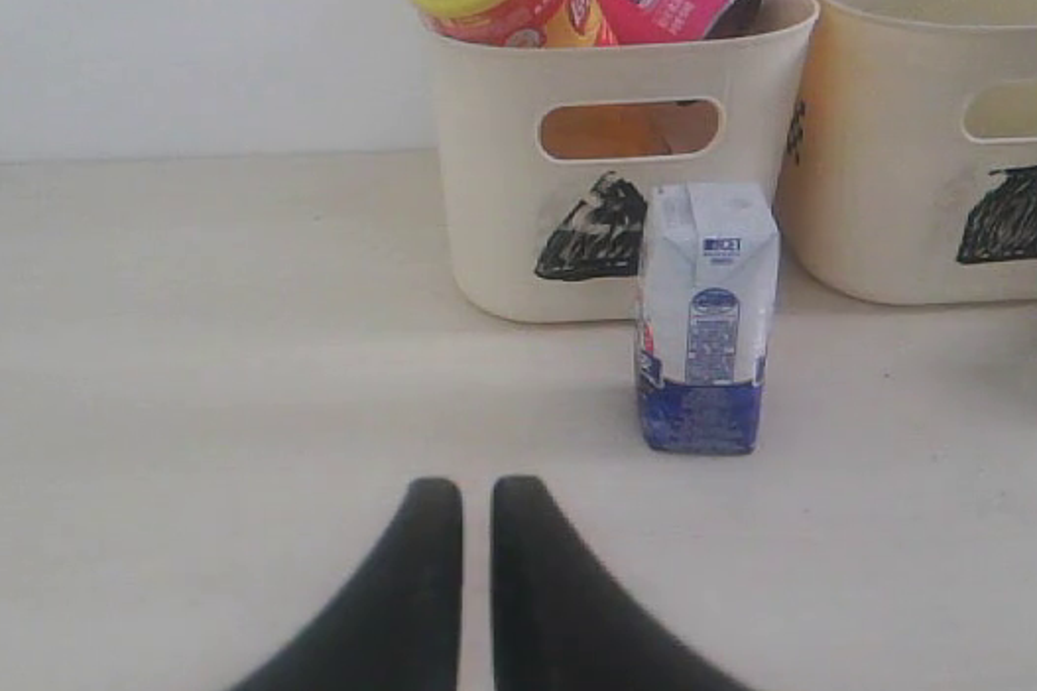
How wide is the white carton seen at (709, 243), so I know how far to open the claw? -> 0.049m
